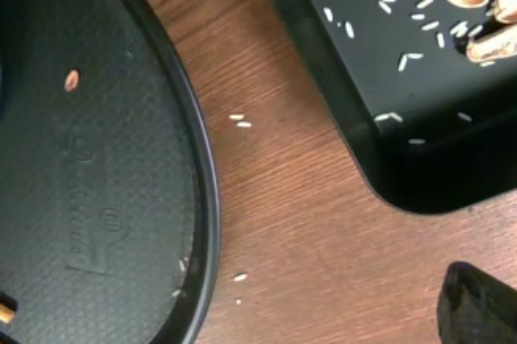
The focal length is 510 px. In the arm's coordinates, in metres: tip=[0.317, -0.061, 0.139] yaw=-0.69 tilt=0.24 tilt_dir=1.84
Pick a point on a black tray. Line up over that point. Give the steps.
Black tray: at (438, 161)
Going straight down, the gripper lands at: (277, 81)
Error right in the image ≈ 0.072 m
Error up in the image ≈ -0.030 m
Image right, in the arm's axes = (cos(yaw), sin(yaw)) = (cos(-0.69), sin(-0.69)) = (0.771, -0.637)
Image up, in the arm's axes = (-sin(yaw), cos(yaw)) = (0.637, 0.771)
Move = error right × image right + error up × image up = 0.072 × (0.771, -0.637) + (-0.030) × (0.637, 0.771) = (0.036, -0.069) m
New position = tip + move = (0.317, -0.061) + (0.036, -0.069) = (0.353, -0.130) m
Length of the move = √(0.036² + (-0.069)²) = 0.078 m
Lined up before the move (within 0.02 m)? 0.078 ≥ 0.02, so no
